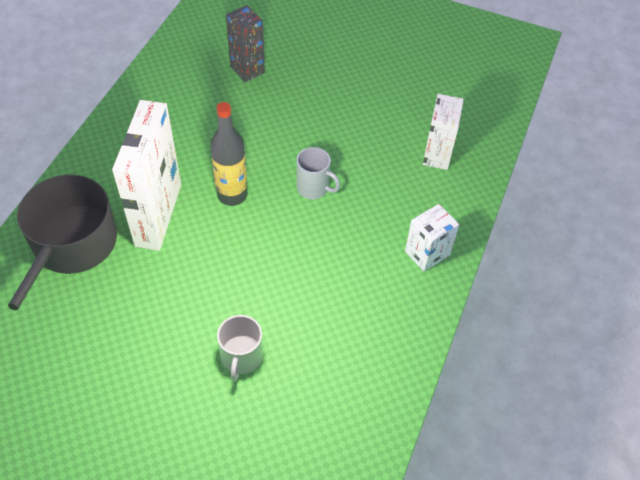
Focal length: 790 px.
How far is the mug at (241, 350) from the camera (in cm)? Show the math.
Real size ≈ 12.1 cm
Endpoints: (236, 315), (245, 372)
Apparent size = √((245 − 236)² + (372 − 315)²) = 58 px
Depth = focal length × real size / apparent size = 790 × 12.1 / 58 = 164.8 cm
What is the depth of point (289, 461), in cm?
157.4
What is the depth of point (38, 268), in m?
1.667
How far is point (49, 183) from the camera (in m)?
1.820
